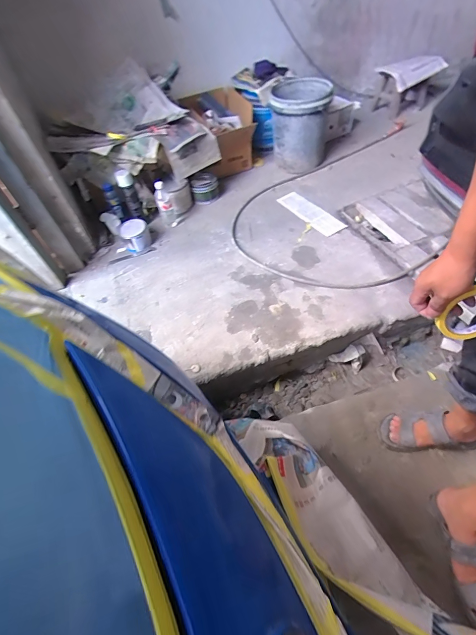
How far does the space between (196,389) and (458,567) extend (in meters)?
0.70

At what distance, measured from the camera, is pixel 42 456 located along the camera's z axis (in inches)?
11.07

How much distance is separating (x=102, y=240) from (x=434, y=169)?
1.48 meters

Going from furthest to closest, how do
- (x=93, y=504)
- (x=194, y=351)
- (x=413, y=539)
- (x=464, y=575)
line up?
(x=194, y=351)
(x=413, y=539)
(x=464, y=575)
(x=93, y=504)

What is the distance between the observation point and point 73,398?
0.32 metres

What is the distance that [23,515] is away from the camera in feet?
0.83

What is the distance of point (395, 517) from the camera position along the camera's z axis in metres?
0.80

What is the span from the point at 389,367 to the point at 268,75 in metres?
2.03

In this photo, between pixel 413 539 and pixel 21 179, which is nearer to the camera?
pixel 413 539

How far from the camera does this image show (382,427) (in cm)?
91.5

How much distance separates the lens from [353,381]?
1.27 metres

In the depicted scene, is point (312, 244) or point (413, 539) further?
point (312, 244)

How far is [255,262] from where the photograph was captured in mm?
1474

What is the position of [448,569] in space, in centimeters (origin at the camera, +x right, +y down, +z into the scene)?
(46.9, 56.1, 72.1)

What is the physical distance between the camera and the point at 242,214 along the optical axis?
1.77m

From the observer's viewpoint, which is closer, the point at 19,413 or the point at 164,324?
the point at 19,413

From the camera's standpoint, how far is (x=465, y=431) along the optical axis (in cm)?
81.9

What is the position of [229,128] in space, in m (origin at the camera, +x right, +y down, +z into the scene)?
(-0.048, -1.094, 1.875)

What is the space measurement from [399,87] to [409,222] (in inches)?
49.52

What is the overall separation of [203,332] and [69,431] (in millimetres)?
955

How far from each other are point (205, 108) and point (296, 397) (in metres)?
1.92

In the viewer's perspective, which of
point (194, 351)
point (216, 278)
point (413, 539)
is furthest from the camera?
point (216, 278)

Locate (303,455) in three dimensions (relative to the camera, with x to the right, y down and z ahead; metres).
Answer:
(0.127, 0.267, 0.629)
